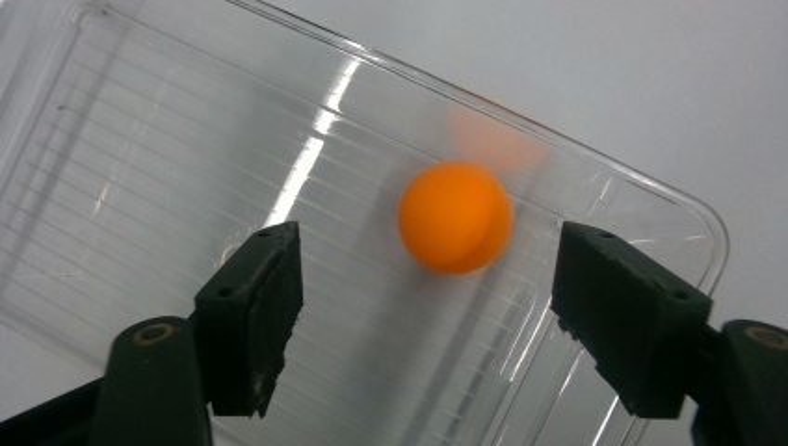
**Give me the depth of the orange ball at (456, 209). Round it.**
The camera is 13 cm from the orange ball at (456, 209).

**Give me the width of the orange ball at (456, 209), please. Round it.**
I'd say 4 cm.

